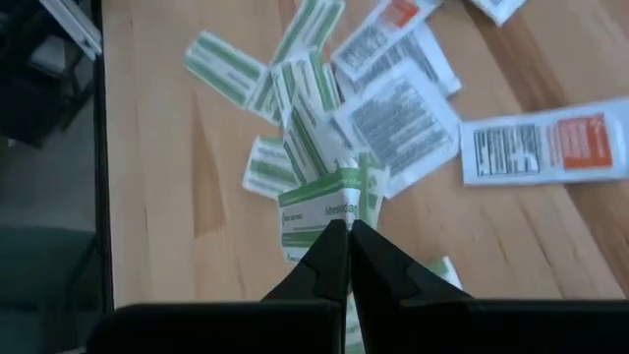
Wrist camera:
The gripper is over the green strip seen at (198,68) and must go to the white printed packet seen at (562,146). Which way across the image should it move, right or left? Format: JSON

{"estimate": "right"}

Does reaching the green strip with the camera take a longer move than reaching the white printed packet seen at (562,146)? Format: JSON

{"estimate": "yes"}

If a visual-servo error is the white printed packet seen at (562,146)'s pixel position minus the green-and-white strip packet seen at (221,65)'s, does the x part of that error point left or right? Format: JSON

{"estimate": "right"}

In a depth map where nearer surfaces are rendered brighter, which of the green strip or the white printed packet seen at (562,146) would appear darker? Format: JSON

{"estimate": "the green strip"}

